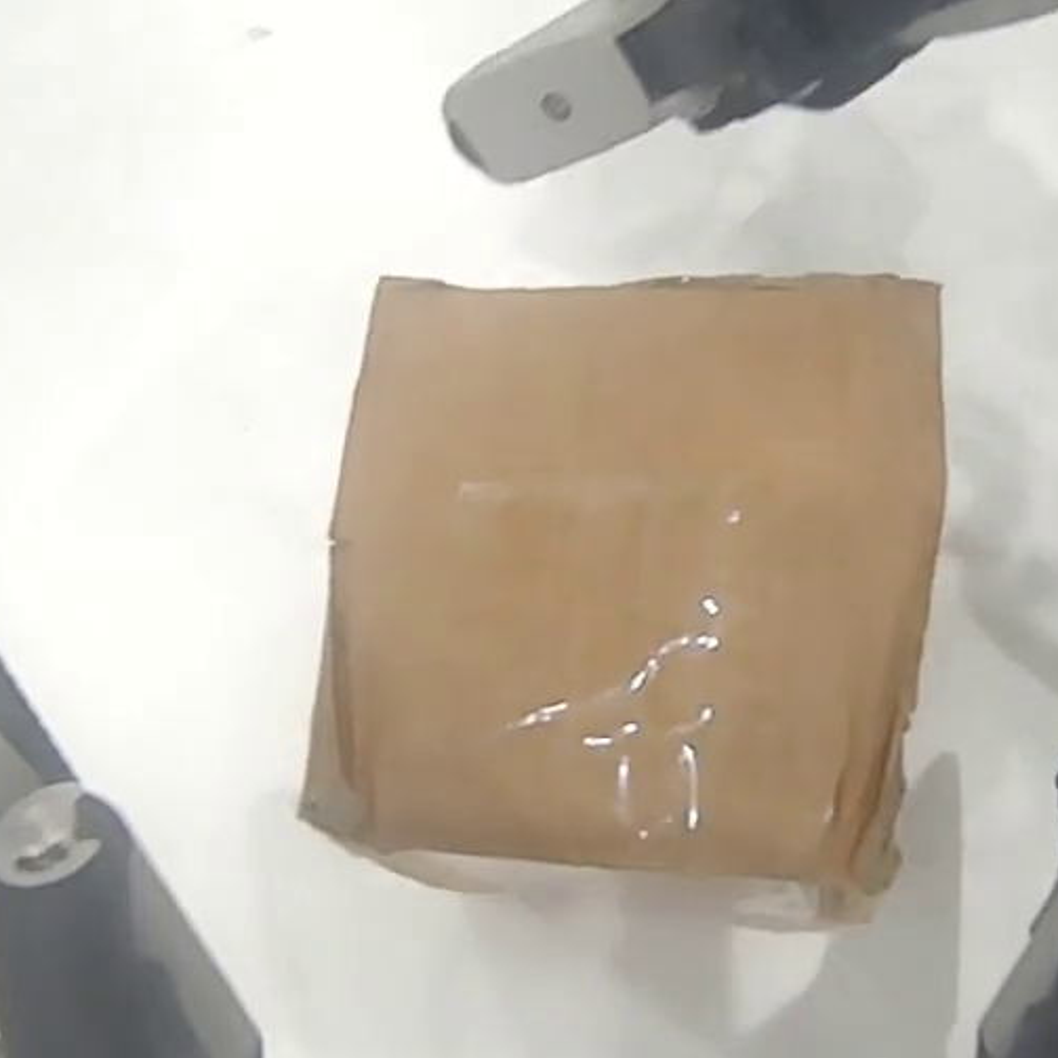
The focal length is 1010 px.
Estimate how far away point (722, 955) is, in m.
0.185
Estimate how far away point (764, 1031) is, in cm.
17.9
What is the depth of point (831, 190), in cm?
24.7
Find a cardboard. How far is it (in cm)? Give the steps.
Location: (634, 535)
Endpoints: (334, 527), (926, 606)
Apparent size = √((926 - 334)² + (606 - 527)²) = 597 px
Physical size ≈ 7.1 cm
Distance from the camera = focal length · physical size / apparent size = 1010 · 7.1 / 597 = 12.0 cm
